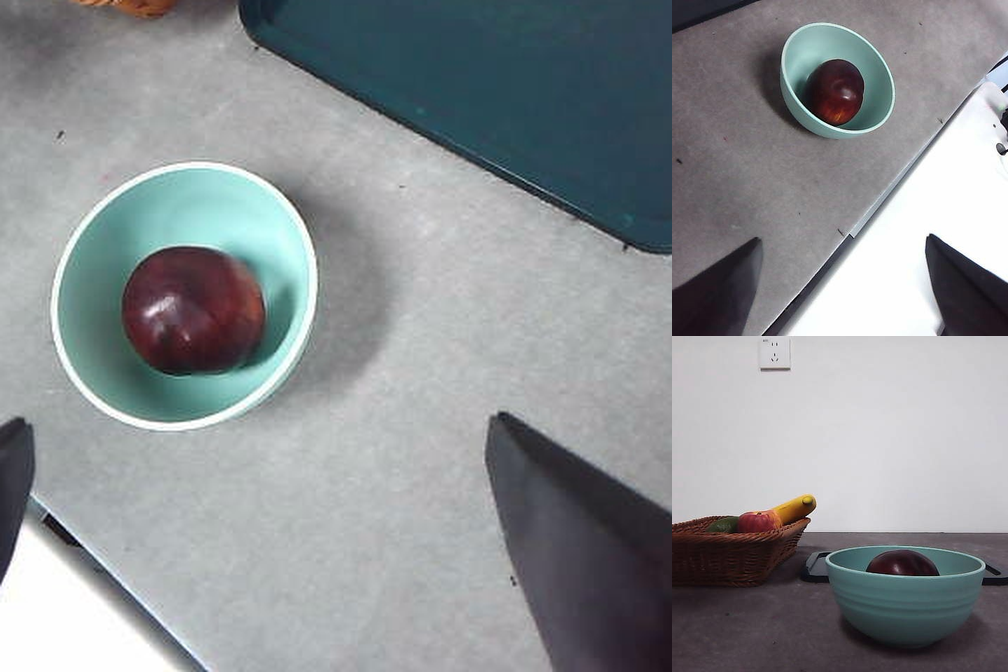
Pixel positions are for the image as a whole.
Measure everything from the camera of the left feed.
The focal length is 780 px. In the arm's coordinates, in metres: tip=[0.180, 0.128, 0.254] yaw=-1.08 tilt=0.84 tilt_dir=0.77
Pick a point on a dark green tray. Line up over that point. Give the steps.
Dark green tray: pixel (524, 32)
Where the gripper would land: (418, 545)
Offset right in the picture ≈ 0.072 m
Offset up in the picture ≈ 0.239 m
Picture right, in the arm's axes = (cos(yaw), sin(yaw)) = (cos(-1.08), sin(-1.08)) = (0.471, -0.882)
Picture up, in the arm's axes = (-sin(yaw), cos(yaw)) = (0.882, 0.471)
Move = offset right · picture right + offset up · picture up = 0.072 · (0.471, -0.882) + 0.239 · (0.882, 0.471) = (0.245, 0.049) m
New position = tip + move = (0.180, 0.128) + (0.245, 0.049) = (0.425, 0.177) m
Distance to move = √(0.245² + 0.049²) = 0.250 m
Lined up to begin with (within 0.02 m)? 0.250 ≥ 0.02, so no
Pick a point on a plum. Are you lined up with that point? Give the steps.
Plum: pixel (192, 309)
Where the gripper would land: (418, 545)
Offset right in the picture ≈ -0.080 m
Offset up in the picture ≈ 0.089 m
Picture right, in the arm's axes = (cos(yaw), sin(yaw)) = (cos(-1.08), sin(-1.08)) = (0.471, -0.882)
Picture up, in the arm's axes = (-sin(yaw), cos(yaw)) = (0.882, 0.471)
Move = offset right · picture right + offset up · picture up = -0.080 · (0.471, -0.882) + 0.089 · (0.882, 0.471) = (0.041, 0.112) m
New position = tip + move = (0.180, 0.128) + (0.041, 0.112) = (0.221, 0.240) m
Distance to move = √(0.041² + 0.112²) = 0.119 m
Lined up (within 0.02 m)? 0.119 ≥ 0.02, so no
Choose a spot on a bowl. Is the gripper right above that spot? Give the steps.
Bowl: pixel (214, 207)
Where the gripper would land: (418, 545)
Offset right in the picture ≈ -0.082 m
Offset up in the picture ≈ 0.152 m
Picture right, in the arm's axes = (cos(yaw), sin(yaw)) = (cos(-1.08), sin(-1.08)) = (0.471, -0.882)
Picture up, in the arm's axes = (-sin(yaw), cos(yaw)) = (0.882, 0.471)
Move = offset right · picture right + offset up · picture up = -0.082 · (0.471, -0.882) + 0.152 · (0.882, 0.471) = (0.095, 0.144) m
New position = tip + move = (0.180, 0.128) + (0.095, 0.144) = (0.275, 0.272) m
Distance to move = √(0.095² + 0.144²) = 0.173 m
Lined up (within 0.02 m)? 0.173 ≥ 0.02, so no
